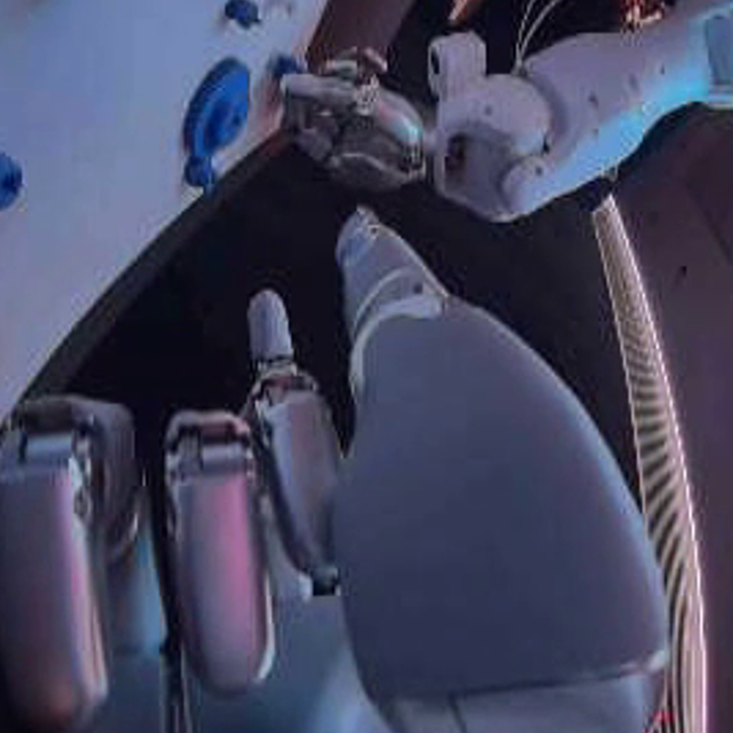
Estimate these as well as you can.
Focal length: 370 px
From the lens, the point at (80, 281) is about 7 inches away.
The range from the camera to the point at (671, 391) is 55 inches.
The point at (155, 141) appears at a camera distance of 7 inches.
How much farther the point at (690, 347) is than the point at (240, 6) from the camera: 47 inches.
